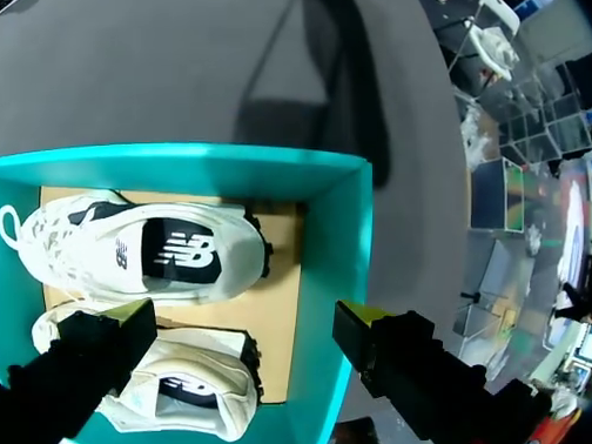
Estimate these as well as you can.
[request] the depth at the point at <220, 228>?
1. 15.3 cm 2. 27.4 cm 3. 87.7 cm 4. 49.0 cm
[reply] 1.
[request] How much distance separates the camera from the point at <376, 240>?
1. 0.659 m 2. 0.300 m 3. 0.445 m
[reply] 2.
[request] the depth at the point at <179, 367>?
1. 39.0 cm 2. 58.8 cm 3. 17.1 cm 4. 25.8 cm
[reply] 3.
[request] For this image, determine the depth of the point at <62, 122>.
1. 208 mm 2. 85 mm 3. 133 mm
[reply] 1.
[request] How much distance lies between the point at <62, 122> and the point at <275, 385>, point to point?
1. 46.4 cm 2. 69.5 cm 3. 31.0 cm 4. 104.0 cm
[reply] 1.
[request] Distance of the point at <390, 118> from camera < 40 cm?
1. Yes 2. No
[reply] 1.
